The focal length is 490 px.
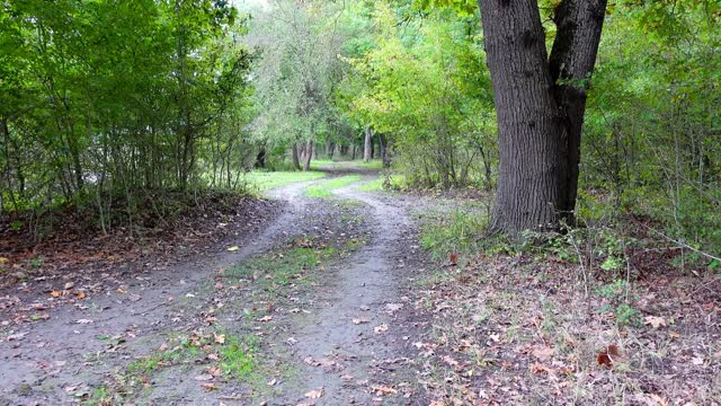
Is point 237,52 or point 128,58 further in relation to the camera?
point 237,52

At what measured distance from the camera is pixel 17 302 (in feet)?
21.2

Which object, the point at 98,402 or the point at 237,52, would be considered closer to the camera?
the point at 98,402

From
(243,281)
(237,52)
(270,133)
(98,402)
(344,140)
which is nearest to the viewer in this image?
(98,402)

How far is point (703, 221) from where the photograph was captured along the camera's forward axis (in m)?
5.93

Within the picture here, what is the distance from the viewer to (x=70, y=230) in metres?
10.1

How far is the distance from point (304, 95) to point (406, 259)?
907 inches

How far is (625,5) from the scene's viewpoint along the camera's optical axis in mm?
8977

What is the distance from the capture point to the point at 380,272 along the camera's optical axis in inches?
296

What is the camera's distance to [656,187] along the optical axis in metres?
7.32

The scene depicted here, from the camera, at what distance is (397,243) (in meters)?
9.54

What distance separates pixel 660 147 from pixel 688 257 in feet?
5.99

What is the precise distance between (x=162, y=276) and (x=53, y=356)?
2937mm

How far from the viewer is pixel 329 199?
17078mm

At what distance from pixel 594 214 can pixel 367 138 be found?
34.7 metres

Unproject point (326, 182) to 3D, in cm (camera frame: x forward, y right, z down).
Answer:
(2575, -180, -109)

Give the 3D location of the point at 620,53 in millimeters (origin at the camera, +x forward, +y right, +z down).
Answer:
(11383, 6013, -3456)

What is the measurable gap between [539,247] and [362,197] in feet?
36.7

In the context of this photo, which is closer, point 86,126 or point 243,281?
point 243,281

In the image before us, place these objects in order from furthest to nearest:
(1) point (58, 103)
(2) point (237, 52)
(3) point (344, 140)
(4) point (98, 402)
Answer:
(3) point (344, 140) > (2) point (237, 52) > (1) point (58, 103) > (4) point (98, 402)

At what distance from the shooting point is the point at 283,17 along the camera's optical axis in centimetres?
2889

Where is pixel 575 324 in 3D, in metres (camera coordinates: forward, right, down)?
(4.73, 2.06, 1.16)

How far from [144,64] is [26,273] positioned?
448 centimetres
